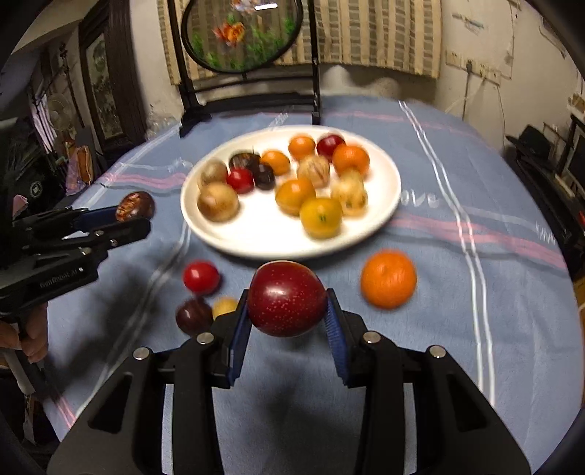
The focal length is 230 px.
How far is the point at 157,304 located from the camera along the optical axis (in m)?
0.179

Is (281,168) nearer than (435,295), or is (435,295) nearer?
(435,295)

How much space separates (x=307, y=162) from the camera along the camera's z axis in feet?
0.812

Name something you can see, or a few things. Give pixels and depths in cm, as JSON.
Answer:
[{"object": "plum", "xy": [287, 298], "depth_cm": 9.7}]

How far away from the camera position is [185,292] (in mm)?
187

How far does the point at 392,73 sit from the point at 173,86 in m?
1.301

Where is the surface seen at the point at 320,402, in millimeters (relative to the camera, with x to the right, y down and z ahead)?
(21, 108, 118)

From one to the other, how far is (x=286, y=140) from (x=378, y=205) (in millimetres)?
189

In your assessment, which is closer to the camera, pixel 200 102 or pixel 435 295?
pixel 435 295

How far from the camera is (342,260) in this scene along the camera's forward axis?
196 mm

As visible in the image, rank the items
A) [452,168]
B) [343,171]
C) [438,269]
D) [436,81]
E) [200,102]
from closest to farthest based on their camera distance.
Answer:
[438,269]
[343,171]
[452,168]
[436,81]
[200,102]

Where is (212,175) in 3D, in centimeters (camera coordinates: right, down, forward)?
(-8.9, -7.3, 24.2)

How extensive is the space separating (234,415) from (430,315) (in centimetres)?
16.5

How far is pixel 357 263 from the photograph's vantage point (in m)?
0.192

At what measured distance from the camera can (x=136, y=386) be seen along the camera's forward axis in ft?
0.147

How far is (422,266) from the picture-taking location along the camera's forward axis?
7.00 inches

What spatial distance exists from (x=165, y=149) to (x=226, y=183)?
1.005ft

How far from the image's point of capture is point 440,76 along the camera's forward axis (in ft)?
2.204
